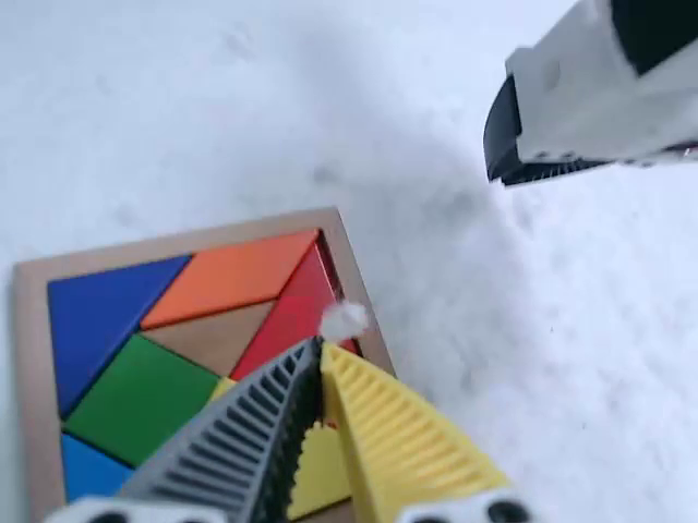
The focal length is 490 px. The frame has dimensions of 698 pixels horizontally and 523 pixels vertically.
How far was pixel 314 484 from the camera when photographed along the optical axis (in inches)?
6.42

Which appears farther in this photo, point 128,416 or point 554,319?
point 554,319

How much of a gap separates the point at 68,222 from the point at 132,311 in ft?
0.16

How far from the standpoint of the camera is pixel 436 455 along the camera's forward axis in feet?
0.28

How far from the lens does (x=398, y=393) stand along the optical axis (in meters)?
0.10

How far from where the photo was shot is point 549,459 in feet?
0.62

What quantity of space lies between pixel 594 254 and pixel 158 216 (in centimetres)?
19.7

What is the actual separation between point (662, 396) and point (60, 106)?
11.16 inches

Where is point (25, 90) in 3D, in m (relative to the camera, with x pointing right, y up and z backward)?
(-0.137, 0.073, -0.209)

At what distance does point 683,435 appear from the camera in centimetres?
20.4

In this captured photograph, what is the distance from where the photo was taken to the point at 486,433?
18.8 cm

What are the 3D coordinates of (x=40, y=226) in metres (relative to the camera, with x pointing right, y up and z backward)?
(-0.116, 0.014, -0.186)

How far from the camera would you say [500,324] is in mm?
209

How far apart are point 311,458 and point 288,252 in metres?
0.08

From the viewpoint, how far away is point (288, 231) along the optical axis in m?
0.20

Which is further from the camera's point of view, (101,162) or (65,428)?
(101,162)

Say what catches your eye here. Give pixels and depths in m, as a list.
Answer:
- red triangle (289, 316): 0.182 m
- square wooden tray (352, 267): 0.198 m
- blue triangle (99, 312): 0.169 m

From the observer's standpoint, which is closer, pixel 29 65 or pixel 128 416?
pixel 128 416
